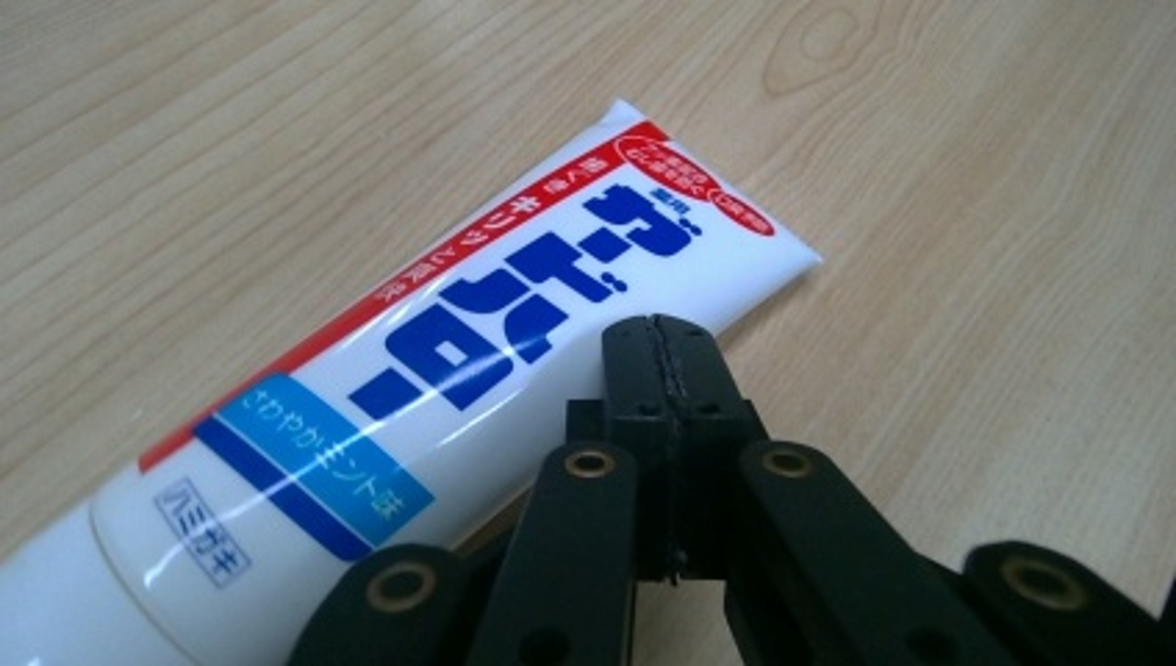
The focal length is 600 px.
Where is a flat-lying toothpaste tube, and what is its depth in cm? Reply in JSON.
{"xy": [381, 437], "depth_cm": 10.2}
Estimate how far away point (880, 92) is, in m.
0.17
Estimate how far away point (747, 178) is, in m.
0.15
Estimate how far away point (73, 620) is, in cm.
7.7
